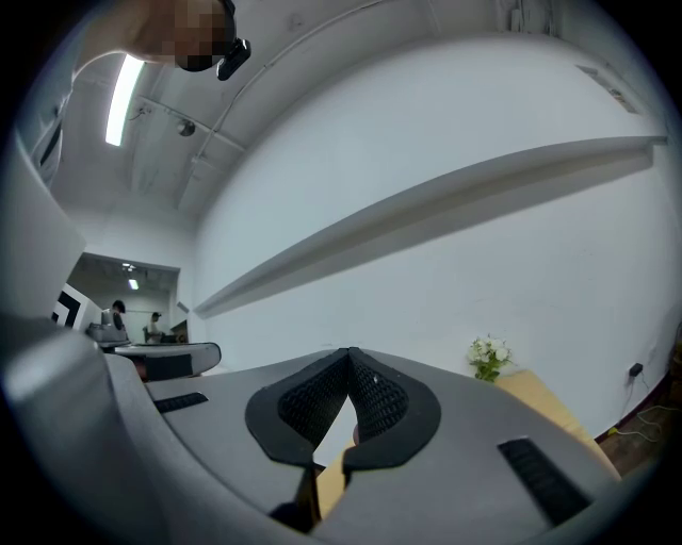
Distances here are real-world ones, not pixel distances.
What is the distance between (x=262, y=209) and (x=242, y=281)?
53.8 cm

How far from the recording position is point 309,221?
2.264 ft

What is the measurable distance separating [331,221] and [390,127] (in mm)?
506

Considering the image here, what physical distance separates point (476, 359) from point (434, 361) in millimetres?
159

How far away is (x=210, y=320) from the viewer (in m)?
1.605

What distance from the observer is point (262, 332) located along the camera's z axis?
1.023 meters

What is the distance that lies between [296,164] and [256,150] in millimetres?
900

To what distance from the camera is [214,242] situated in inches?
54.17

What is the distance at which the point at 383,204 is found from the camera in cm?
55.4

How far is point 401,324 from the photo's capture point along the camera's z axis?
0.599 m

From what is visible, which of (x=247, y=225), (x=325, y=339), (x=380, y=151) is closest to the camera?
(x=380, y=151)

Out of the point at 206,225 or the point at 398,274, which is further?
the point at 206,225

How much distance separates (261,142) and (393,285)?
5.822 ft

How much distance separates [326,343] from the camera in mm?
757

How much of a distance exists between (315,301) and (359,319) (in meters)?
0.255

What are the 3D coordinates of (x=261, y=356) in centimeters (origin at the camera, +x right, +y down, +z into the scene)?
(-59.6, 62.1, 101.4)

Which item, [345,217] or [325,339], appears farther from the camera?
[325,339]

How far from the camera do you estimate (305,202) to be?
2.381 feet

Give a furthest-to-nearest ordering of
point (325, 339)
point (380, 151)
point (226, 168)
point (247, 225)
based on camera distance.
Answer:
point (226, 168)
point (247, 225)
point (325, 339)
point (380, 151)

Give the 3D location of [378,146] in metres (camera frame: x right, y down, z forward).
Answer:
(0.146, -0.521, 0.565)

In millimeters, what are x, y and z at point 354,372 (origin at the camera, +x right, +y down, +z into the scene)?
(7, 65, 93)

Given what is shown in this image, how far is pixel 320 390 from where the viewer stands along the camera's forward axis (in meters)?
0.077
